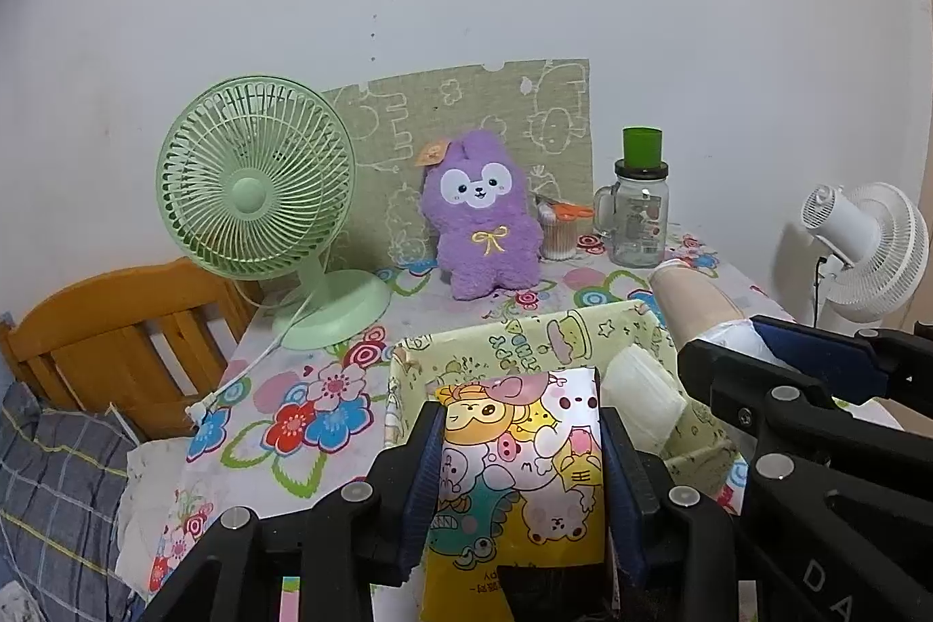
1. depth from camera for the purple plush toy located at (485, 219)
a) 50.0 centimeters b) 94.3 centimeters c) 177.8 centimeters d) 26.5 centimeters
a
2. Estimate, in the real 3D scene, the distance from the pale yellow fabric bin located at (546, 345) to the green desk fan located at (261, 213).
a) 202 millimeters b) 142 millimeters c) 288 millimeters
c
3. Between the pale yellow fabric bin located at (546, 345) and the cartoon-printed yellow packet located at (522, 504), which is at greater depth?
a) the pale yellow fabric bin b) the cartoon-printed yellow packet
a
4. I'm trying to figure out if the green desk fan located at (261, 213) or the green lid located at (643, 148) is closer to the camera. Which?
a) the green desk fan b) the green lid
a
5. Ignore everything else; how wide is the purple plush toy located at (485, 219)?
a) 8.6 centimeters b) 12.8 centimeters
b
